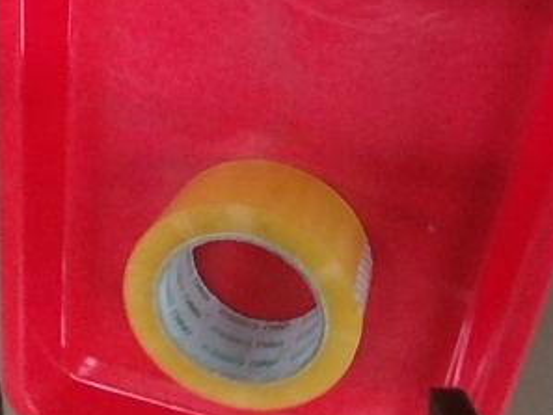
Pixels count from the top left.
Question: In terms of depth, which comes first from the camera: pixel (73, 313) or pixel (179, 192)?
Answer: pixel (179, 192)

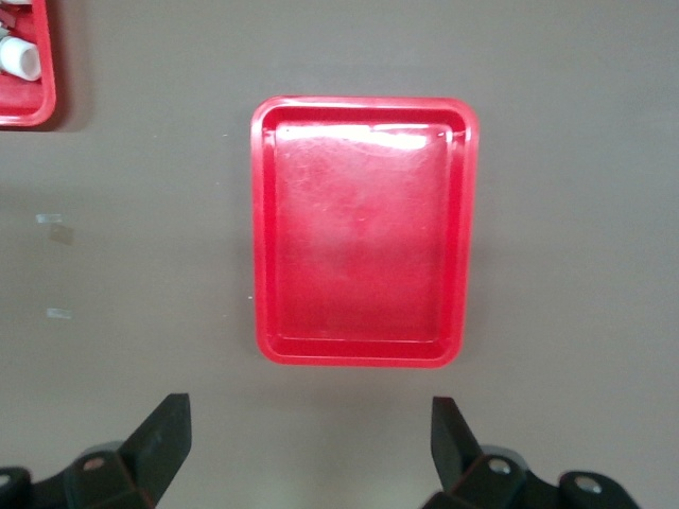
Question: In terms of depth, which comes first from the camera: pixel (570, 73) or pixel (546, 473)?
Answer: pixel (570, 73)

